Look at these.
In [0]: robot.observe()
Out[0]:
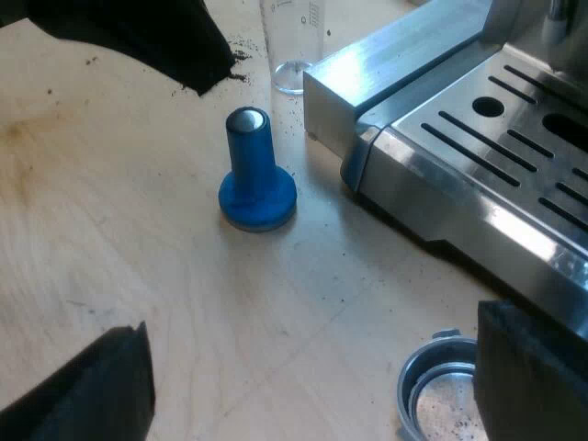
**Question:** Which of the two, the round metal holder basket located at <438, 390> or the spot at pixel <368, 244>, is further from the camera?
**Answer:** the spot at pixel <368, 244>

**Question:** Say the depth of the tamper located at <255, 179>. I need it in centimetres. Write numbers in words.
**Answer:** thirty-four centimetres

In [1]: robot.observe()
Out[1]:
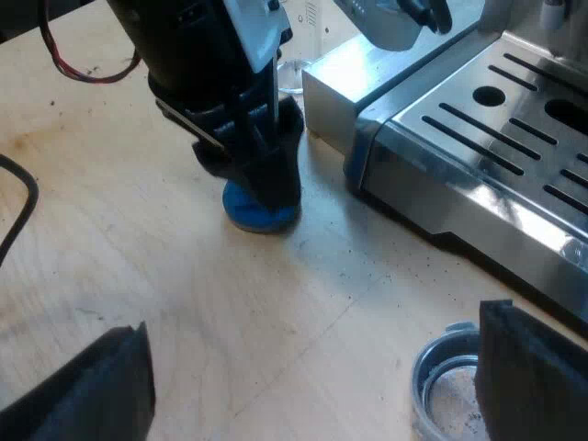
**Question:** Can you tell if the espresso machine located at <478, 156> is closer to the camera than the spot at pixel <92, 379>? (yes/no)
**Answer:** no

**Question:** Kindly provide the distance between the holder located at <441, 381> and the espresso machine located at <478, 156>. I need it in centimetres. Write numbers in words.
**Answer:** twelve centimetres

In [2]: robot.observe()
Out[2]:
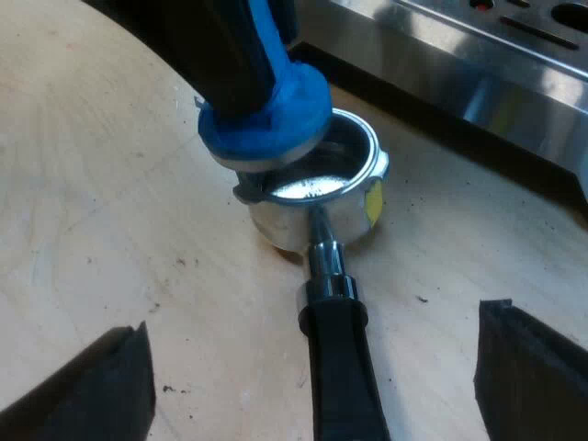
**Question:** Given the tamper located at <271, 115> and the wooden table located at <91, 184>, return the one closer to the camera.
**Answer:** the tamper

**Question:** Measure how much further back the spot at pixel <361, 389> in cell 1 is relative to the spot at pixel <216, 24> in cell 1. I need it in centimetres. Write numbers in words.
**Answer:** five centimetres

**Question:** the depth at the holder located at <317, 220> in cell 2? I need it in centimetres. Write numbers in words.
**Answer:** twenty-two centimetres

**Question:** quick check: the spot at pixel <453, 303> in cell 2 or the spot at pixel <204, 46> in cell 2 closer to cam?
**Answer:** the spot at pixel <204, 46> in cell 2

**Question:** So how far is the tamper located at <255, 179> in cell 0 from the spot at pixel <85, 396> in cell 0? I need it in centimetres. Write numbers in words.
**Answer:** twenty-six centimetres

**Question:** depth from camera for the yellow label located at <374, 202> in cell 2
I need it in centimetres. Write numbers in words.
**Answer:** twenty-three centimetres

